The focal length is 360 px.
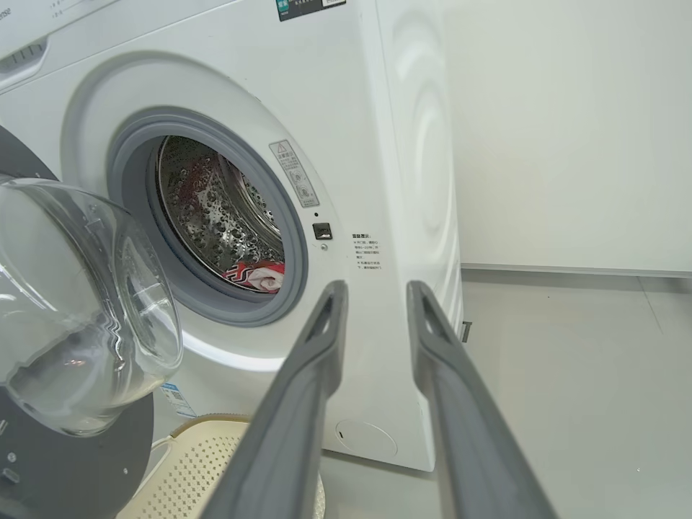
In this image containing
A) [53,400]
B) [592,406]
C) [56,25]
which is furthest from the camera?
[592,406]

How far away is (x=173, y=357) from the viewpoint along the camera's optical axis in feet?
1.274

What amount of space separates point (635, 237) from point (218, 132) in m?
0.915

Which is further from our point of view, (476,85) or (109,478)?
(476,85)

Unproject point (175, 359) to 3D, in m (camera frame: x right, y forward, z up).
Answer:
(-0.190, 0.392, -0.110)

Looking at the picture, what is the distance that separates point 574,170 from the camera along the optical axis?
776 mm

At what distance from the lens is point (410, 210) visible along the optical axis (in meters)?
0.412

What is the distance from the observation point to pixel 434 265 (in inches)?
21.32

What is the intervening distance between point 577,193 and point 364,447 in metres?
0.725

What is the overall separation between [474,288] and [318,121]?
0.846 meters

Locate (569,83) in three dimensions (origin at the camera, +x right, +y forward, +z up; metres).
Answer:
(0.450, 0.704, 0.356)

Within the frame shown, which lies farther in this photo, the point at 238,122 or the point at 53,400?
the point at 238,122

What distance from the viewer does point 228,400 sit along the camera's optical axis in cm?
65.5

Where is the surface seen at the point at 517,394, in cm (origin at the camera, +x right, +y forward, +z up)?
(34.7, 67.7, -27.2)

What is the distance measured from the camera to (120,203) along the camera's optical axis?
53.3 cm

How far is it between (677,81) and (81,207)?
97.6 cm

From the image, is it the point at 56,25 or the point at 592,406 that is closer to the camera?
the point at 56,25

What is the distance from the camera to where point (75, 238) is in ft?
1.128

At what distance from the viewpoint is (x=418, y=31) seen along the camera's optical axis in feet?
1.414

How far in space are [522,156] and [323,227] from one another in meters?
0.609

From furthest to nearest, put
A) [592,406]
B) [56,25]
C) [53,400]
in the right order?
1. [592,406]
2. [56,25]
3. [53,400]

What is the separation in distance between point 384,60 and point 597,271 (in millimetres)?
849

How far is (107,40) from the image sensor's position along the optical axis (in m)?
0.374
